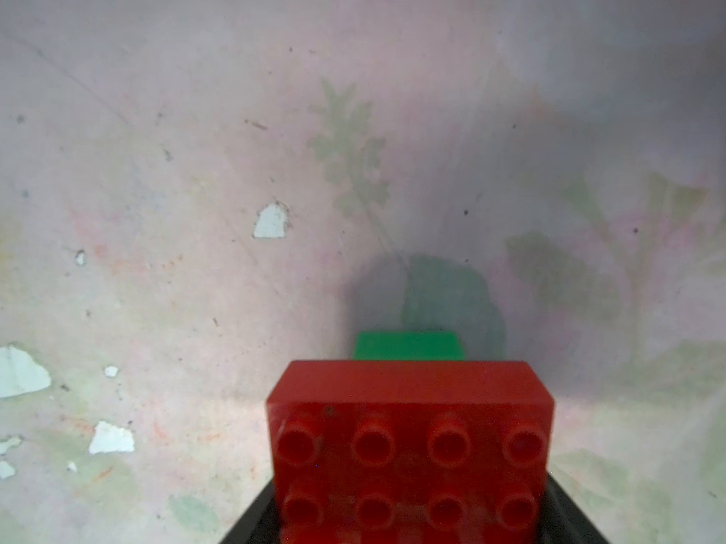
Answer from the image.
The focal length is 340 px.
Prompt: Depth to the red brick at pixel (x=410, y=446), please.
A) 10.1 centimeters
B) 7.1 centimeters
Response: B) 7.1 centimeters

Prompt: Which is the closer of the two, the spot at pixel (x=358, y=66) or the spot at pixel (x=61, y=465)?
A) the spot at pixel (x=61, y=465)
B) the spot at pixel (x=358, y=66)
Response: B) the spot at pixel (x=358, y=66)

Prompt: How much distance separates the camera from the spot at pixel (x=190, y=536)?
A) 23.8 centimeters
B) 42.3 centimeters
C) 13.4 centimeters
Response: C) 13.4 centimeters

